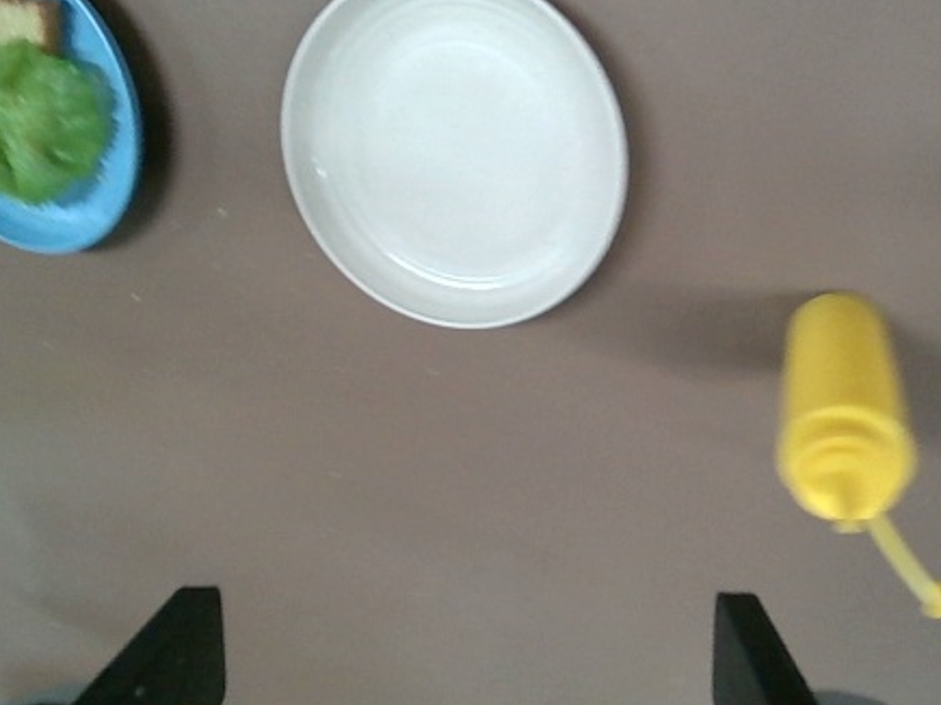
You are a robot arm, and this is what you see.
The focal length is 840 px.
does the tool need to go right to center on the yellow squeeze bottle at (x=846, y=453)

yes

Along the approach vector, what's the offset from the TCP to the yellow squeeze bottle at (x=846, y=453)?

Around 14.6 cm to go.

